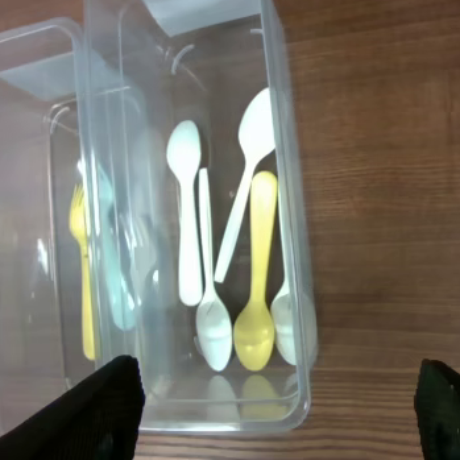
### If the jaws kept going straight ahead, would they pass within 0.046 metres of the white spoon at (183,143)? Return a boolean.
False

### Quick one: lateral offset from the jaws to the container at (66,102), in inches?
Left by 8.1 inches

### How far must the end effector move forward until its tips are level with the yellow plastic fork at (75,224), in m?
0.293 metres

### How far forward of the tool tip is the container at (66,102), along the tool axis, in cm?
34.5 centimetres

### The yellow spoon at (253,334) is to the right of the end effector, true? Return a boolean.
False

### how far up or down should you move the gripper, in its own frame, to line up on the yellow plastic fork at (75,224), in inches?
Down by 3.9 inches

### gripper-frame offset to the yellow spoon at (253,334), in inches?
Left by 0.8 inches / down by 5.9 inches / forward by 7.9 inches

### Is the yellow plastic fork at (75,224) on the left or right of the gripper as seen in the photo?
Left

